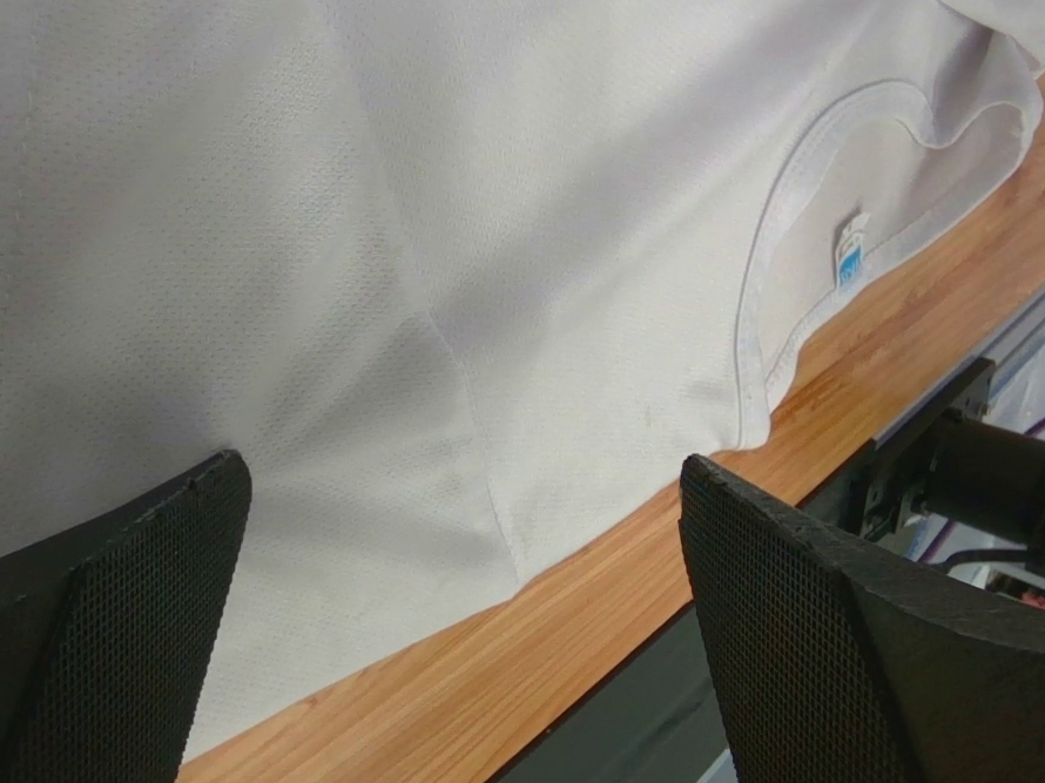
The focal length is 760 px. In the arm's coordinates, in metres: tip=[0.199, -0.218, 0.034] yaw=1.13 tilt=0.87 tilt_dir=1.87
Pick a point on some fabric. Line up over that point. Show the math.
Fabric: pixel (412, 220)
Where the gripper would land: (371, 426)
Gap right in the image ≈ 0.011 m
Gap up in the image ≈ 0.045 m
Image right, in the arm's axes = (cos(yaw), sin(yaw)) = (cos(1.13), sin(1.13)) = (0.427, 0.904)
Image up, in the arm's axes = (-sin(yaw), cos(yaw)) = (-0.904, 0.427)
Move = gap right × image right + gap up × image up = 0.011 × (0.427, 0.904) + 0.045 × (-0.904, 0.427) = (-0.036, 0.029) m
Goal = tip + move = (0.199, -0.218) + (-0.036, 0.029) = (0.163, -0.189) m
Length of the move = √((-0.036)² + 0.029²) = 0.046 m
Lined up already (within 0.02 m)? 0.046 ≥ 0.02, so no
